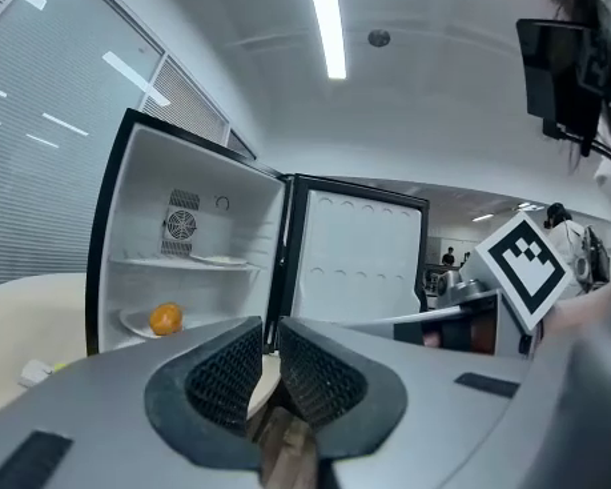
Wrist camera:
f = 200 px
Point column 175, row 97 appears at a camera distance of 1142 millimetres.
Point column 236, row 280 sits 572 millimetres from the camera.
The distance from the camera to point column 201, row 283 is 551 millimetres.
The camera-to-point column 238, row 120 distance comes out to 2073 millimetres.
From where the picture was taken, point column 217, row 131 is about 1772 millimetres away.
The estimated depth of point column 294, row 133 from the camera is 2736 millimetres.
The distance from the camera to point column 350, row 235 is 518 millimetres.
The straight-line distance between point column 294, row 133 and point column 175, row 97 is 1893 millimetres.
